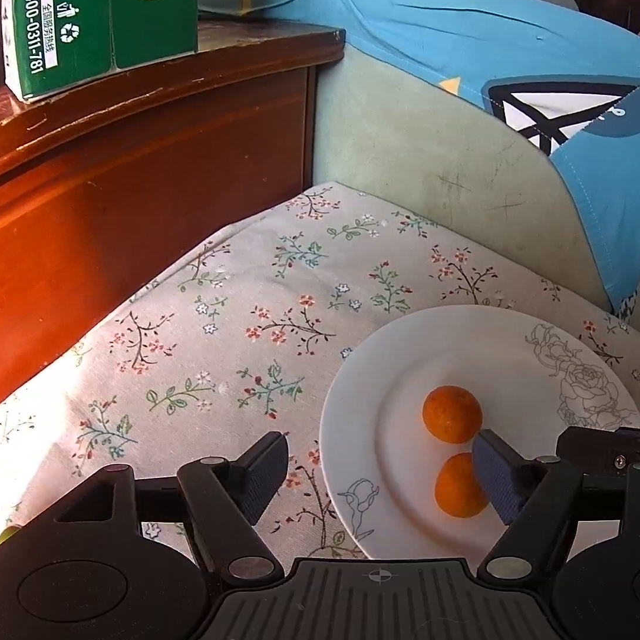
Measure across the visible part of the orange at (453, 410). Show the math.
True size ≈ 3.0 cm
Edge pixels: (440, 439), (464, 389)
Apparent size = √((464 − 440)² + (439 − 389)²) = 55 px
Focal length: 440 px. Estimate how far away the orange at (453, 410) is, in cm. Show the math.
Distance from the camera = focal length × true size / apparent size = 440 × 3.0 / 55 = 24.0 cm
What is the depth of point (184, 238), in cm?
32.8
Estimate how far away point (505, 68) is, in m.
0.272
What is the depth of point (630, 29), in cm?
131.6
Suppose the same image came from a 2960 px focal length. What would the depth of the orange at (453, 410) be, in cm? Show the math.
Distance from the camera = focal length × true size / apparent size = 2960 × 3.0 / 55 = 161.5 cm
